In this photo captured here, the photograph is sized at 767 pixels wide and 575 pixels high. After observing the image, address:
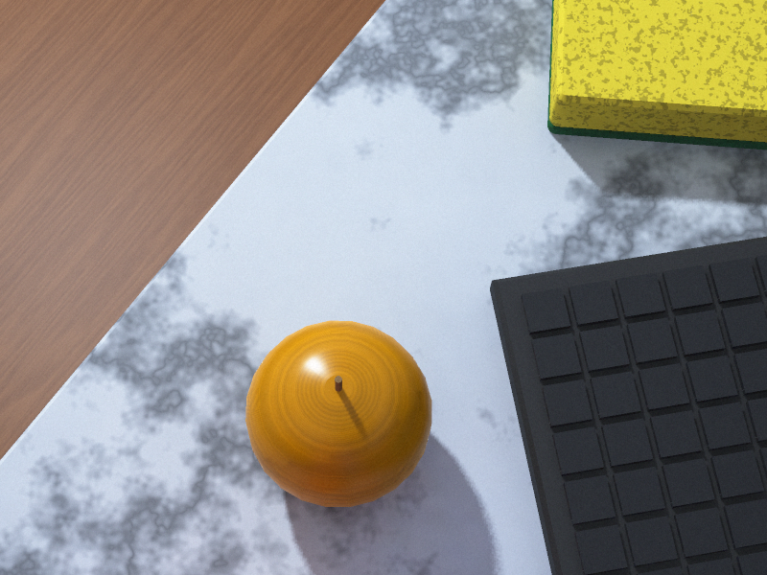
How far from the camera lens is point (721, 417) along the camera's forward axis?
0.580m

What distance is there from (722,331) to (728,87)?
0.099m

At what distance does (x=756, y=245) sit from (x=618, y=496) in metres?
0.120

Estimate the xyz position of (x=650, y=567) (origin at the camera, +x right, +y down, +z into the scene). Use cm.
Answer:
(9.8, 10.3, 56.2)

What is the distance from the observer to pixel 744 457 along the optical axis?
57.4 centimetres

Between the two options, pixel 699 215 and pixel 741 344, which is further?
pixel 699 215

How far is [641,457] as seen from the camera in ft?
1.882

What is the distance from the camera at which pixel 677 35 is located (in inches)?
24.50

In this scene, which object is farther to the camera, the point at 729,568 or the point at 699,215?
the point at 699,215

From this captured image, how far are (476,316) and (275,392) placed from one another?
107 mm

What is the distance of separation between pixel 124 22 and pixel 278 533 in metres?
1.032

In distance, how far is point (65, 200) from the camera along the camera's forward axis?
1.450 m

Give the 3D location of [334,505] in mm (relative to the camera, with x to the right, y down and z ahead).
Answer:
(-18, 79, 552)

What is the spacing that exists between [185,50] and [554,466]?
40.06 inches

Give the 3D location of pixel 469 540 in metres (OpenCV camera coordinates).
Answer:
(0.032, 0.096, 0.578)

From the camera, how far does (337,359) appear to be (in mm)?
538

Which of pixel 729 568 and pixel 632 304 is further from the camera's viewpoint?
pixel 632 304

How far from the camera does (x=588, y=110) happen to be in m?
0.618

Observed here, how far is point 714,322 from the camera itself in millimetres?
594

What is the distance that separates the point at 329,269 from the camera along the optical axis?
616 mm

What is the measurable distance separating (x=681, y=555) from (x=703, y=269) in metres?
0.113
